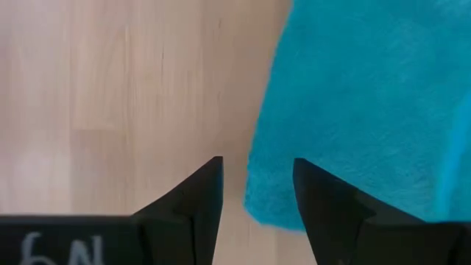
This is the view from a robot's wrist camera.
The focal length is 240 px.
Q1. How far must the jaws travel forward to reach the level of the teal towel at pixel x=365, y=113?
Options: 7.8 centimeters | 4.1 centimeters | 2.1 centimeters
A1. 4.1 centimeters

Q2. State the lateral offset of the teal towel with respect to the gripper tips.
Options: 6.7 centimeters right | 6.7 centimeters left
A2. 6.7 centimeters right

